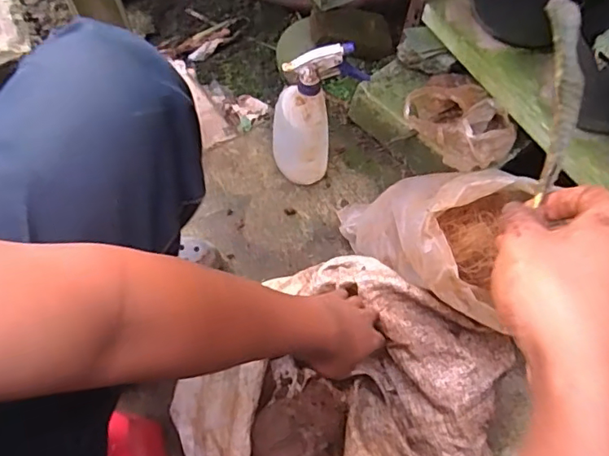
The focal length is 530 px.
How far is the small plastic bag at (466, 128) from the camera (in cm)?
83.0
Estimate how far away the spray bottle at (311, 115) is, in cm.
78.9
